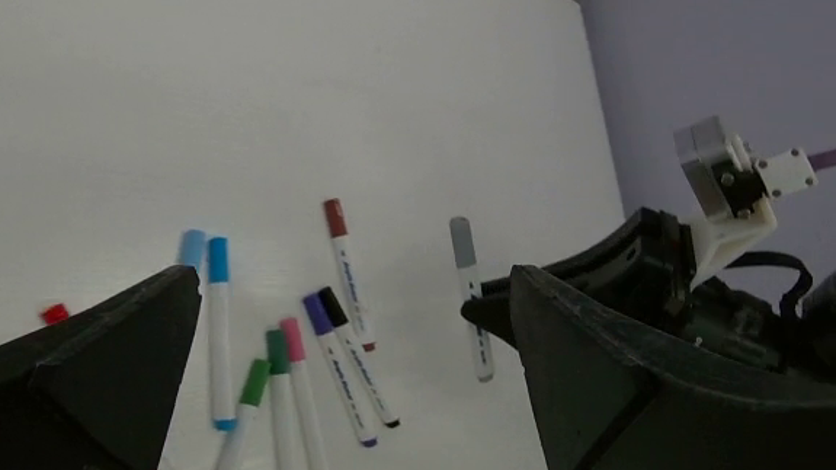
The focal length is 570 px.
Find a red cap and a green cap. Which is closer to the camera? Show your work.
Red cap: pixel (333, 207), depth ≈ 45.0 cm
Green cap: pixel (259, 374), depth ≈ 37.3 cm
Depths: 37.3 < 45.0
Answer: green cap
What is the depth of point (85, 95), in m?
0.345
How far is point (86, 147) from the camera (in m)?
0.339
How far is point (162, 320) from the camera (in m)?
0.124
